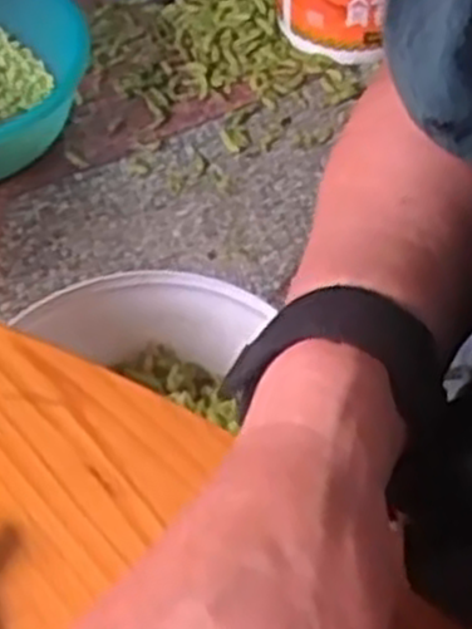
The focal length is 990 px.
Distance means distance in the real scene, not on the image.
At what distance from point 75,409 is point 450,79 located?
0.532ft

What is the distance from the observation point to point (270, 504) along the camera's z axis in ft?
0.732

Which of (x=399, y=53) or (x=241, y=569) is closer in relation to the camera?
(x=241, y=569)

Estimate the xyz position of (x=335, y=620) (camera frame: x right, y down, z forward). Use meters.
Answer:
(0.021, 0.063, 0.209)

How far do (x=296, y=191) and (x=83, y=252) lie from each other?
1.072 feet

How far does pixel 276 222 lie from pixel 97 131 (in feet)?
1.091

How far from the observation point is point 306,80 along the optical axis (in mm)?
1666

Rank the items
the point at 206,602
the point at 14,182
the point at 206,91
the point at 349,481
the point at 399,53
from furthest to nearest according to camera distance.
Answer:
the point at 206,91 → the point at 14,182 → the point at 399,53 → the point at 349,481 → the point at 206,602

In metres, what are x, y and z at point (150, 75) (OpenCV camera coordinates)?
(-0.144, -0.401, 1.653)

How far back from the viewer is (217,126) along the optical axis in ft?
5.188

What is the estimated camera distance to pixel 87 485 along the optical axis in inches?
12.70

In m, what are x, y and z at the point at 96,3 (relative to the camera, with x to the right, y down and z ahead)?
(-0.266, -0.592, 1.869)

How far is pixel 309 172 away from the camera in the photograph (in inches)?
59.43

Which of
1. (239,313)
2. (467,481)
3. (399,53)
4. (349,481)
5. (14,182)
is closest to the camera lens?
(349,481)

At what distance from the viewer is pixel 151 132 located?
155.6cm

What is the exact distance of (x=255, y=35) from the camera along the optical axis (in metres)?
1.738

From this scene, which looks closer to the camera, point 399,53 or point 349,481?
point 349,481

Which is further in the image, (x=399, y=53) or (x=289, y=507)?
(x=399, y=53)

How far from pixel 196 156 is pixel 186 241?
187mm

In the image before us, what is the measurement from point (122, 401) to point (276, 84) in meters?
1.385

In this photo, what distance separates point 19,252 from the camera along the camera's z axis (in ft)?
4.540

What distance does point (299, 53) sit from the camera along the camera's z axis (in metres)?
1.718

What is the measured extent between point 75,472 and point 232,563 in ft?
0.409
